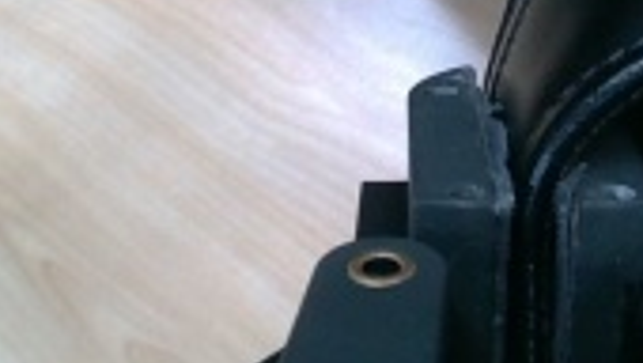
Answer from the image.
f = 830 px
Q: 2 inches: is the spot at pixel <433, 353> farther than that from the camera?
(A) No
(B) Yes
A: B
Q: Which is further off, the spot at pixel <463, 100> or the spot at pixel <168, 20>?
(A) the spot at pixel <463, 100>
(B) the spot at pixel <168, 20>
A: B
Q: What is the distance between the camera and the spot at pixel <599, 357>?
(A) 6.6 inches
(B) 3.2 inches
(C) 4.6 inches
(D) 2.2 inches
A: B
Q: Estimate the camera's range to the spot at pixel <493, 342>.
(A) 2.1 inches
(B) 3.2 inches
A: B
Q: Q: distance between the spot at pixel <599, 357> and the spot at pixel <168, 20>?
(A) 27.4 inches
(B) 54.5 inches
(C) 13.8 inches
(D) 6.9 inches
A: C
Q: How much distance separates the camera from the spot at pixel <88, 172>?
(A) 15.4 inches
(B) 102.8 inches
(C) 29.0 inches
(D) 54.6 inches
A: A
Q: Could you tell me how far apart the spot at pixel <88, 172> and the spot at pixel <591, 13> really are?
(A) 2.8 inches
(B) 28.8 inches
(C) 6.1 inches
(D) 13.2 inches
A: D
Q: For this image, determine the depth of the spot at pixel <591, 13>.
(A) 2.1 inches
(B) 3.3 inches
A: B
